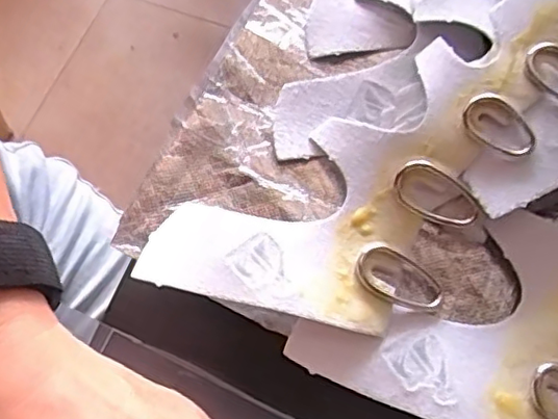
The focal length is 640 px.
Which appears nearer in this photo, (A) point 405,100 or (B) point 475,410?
(B) point 475,410

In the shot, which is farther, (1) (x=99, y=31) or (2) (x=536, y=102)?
(1) (x=99, y=31)

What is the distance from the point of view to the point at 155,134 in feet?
3.479

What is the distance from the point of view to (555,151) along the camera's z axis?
0.252m

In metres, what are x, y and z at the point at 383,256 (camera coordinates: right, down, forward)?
(0.039, 0.017, 0.252)

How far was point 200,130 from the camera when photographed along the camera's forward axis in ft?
0.883

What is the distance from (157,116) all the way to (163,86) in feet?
0.211

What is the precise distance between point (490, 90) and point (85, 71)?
99.6 centimetres

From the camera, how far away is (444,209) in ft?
0.852

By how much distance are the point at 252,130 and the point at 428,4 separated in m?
0.099

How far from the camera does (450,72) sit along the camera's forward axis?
26.8 centimetres

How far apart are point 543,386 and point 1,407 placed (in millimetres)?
180

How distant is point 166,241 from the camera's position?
24.7 cm

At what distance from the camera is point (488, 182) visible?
254 mm

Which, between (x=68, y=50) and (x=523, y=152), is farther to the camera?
(x=68, y=50)

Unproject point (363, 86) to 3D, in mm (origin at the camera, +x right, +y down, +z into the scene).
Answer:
(36, -54, 282)

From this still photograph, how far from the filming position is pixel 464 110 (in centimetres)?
26.0

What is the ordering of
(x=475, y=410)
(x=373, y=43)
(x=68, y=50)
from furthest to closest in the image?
(x=68, y=50), (x=373, y=43), (x=475, y=410)

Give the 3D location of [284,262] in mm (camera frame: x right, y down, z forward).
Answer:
(2, 20, 243)

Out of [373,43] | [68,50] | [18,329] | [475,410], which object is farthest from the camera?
[68,50]

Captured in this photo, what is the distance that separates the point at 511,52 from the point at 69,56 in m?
1.026

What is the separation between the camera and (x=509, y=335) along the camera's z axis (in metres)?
0.243

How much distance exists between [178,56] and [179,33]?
4.5cm
